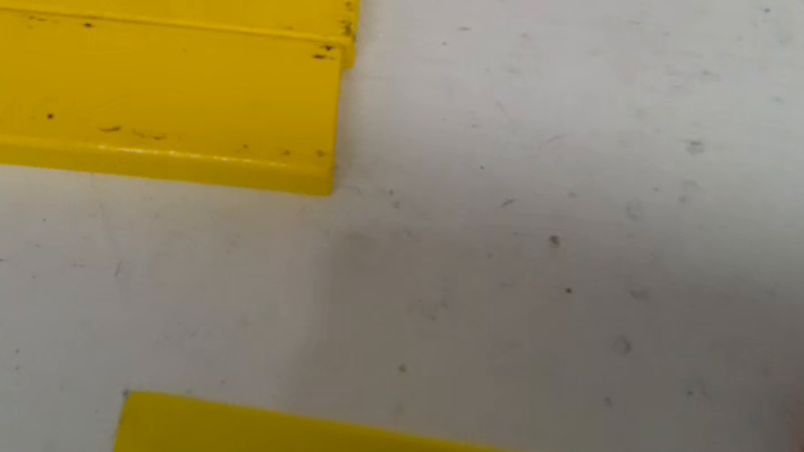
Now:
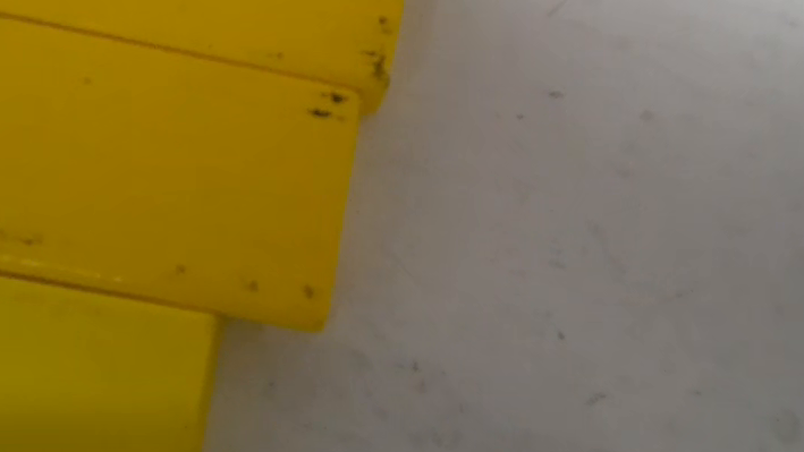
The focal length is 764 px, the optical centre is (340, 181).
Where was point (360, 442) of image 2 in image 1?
[360, 242]
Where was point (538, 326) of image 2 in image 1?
[465, 166]
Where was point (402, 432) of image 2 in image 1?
[385, 234]
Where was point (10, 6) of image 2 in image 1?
[138, 4]
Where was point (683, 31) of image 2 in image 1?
out of view
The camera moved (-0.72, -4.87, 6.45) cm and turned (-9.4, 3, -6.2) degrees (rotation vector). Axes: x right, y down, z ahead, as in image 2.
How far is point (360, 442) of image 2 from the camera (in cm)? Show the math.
Same point in image 1: (360, 242)
Lens distortion: small, but non-square pixels can throw off triangulation
Depth by eye ≈ 10.5 cm
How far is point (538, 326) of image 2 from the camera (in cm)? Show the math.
Same point in image 1: (465, 166)
Lens distortion: small, but non-square pixels can throw off triangulation
Depth by eye ≈ 11.0 cm
